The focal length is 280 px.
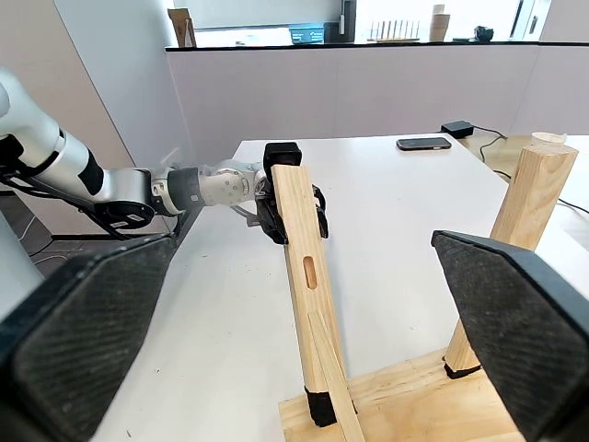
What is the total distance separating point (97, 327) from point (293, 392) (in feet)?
0.935

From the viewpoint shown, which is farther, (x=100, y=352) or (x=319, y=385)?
(x=319, y=385)

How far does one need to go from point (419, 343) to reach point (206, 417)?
249 millimetres

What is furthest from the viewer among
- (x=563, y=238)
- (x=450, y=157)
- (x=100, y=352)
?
(x=450, y=157)

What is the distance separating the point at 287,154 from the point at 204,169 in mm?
156

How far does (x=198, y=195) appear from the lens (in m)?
0.398

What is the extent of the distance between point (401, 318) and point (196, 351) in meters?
0.263

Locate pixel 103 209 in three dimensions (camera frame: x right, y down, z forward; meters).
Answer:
(-0.259, -0.025, 0.366)

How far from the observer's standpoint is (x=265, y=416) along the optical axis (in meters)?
0.280

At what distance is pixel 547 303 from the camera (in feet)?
0.180

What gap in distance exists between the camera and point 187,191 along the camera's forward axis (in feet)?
1.294

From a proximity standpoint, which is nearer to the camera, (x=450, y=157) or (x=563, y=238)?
(x=563, y=238)

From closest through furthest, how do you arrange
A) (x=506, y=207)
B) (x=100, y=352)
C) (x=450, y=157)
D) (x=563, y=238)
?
(x=100, y=352) → (x=506, y=207) → (x=563, y=238) → (x=450, y=157)

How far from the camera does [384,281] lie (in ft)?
1.389

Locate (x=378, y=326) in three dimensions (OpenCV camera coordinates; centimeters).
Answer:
(9.9, 12.7, 36.1)

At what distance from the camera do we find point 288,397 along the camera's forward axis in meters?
0.294

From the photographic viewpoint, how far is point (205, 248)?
498 millimetres

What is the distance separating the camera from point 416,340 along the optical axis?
1.120 ft

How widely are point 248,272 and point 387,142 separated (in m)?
0.685

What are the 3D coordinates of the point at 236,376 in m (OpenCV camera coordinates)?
(-0.074, 0.166, 0.314)

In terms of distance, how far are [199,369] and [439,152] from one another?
814 millimetres

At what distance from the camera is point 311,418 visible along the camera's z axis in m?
0.267
